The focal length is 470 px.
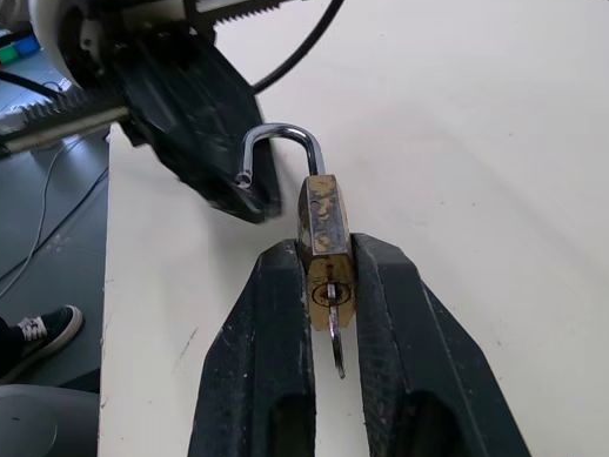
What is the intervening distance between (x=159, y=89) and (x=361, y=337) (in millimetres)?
91

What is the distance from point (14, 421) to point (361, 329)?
1.105ft

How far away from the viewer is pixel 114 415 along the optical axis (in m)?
0.18

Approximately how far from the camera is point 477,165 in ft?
0.79

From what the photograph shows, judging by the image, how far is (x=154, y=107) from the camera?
0.12m

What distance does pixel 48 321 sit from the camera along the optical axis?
100.0 cm

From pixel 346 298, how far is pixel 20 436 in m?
0.32

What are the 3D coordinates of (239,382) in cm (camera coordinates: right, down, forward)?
(-0.9, 2.1, 6.3)

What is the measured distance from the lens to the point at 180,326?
0.21 meters

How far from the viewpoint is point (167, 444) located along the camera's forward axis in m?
0.17

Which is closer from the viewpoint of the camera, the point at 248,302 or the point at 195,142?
the point at 248,302

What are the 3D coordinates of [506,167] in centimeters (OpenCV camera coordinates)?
(10.0, -3.1, 23.4)

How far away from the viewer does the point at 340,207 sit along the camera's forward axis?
10.1 centimetres

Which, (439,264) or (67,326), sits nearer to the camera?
(439,264)

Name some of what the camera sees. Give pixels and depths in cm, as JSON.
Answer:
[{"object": "key", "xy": [336, 354], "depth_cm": 10.5}, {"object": "brass padlock", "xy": [327, 235], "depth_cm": 9.4}, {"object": "silvery shackle", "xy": [285, 129], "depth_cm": 12.0}]

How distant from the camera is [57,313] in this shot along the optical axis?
1.02 metres

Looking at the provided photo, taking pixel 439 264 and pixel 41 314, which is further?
pixel 41 314

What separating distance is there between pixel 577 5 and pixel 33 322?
1.09m
